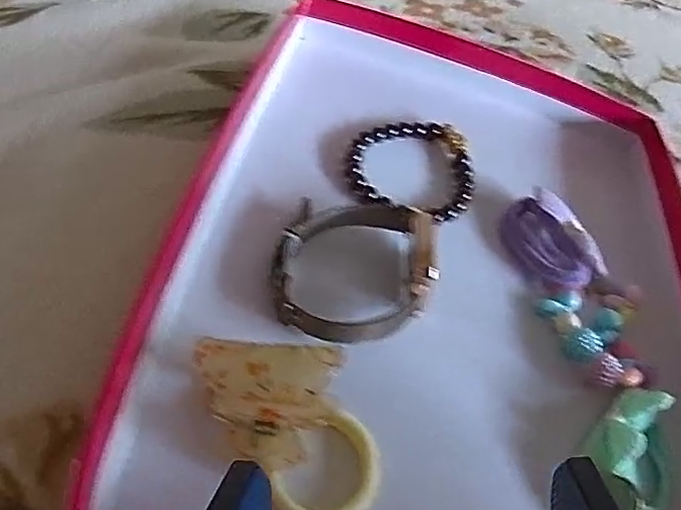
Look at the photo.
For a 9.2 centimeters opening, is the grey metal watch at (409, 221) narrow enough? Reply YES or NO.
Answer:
YES
